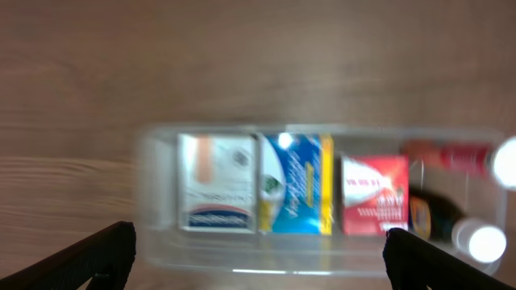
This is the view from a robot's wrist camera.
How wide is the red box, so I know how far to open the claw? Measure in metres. About 0.070 m.
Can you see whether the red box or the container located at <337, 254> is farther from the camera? The container, it's more distant.
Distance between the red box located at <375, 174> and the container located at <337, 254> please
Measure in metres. About 0.119 m, straight-line.
